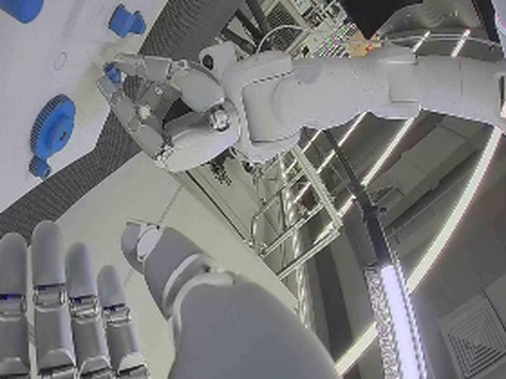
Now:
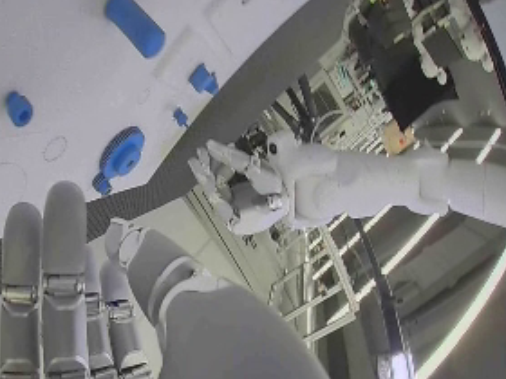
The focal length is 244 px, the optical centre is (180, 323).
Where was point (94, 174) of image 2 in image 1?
[28, 159]
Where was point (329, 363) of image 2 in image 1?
[321, 281]
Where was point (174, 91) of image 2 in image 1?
[94, 44]
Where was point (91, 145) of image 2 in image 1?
[14, 132]
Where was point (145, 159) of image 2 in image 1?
[80, 125]
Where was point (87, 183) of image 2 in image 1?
[23, 171]
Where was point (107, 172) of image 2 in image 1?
[41, 153]
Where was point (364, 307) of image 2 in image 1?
[347, 221]
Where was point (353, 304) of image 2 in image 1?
[336, 220]
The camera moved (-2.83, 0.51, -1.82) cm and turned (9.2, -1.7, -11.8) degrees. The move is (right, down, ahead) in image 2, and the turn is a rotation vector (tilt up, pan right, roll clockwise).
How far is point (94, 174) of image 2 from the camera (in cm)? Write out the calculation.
Match in image 1: (28, 159)
Lens distortion: too large to triangulate
Estimated depth ~ 26.7 cm
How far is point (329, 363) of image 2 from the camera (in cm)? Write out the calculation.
Match in image 1: (321, 281)
Lens distortion: too large to triangulate
Estimated depth ~ 231.3 cm
